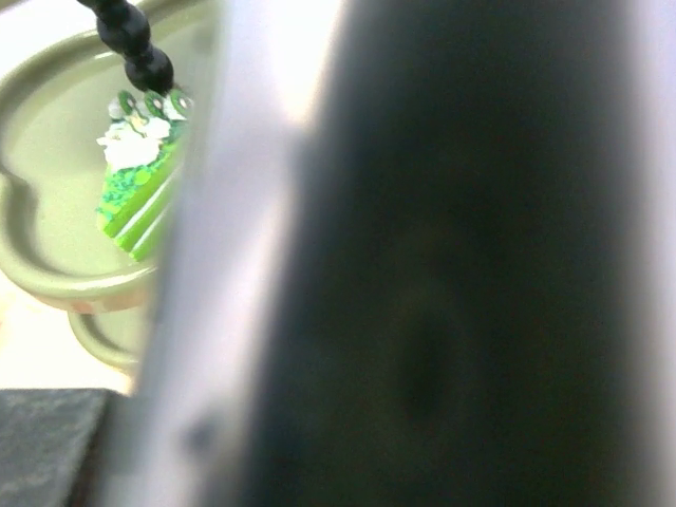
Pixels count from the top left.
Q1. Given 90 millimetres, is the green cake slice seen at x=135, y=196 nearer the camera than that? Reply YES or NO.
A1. NO.

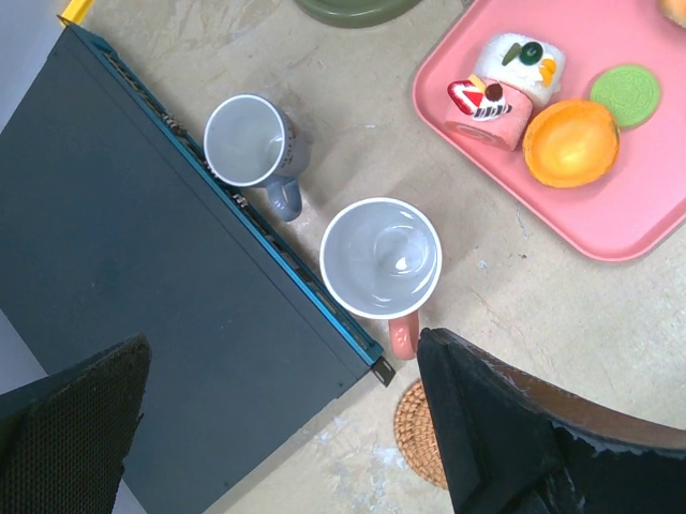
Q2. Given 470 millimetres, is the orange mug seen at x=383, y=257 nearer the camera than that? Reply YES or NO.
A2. YES.

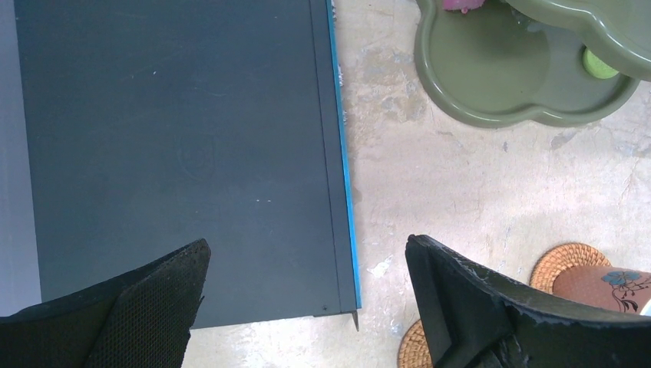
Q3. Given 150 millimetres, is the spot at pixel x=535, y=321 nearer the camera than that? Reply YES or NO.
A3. YES.

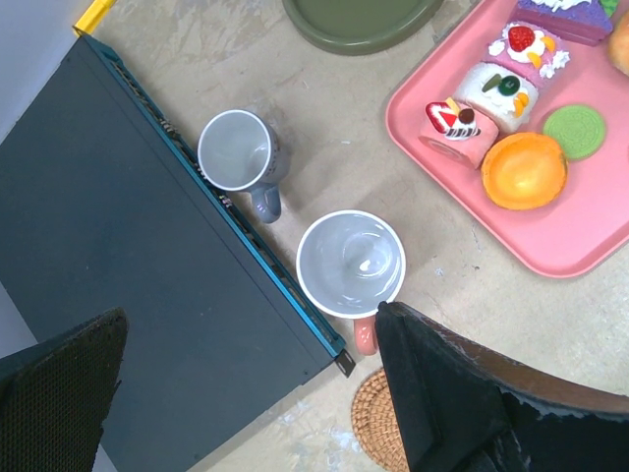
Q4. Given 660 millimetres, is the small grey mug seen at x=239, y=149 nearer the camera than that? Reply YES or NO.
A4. YES.

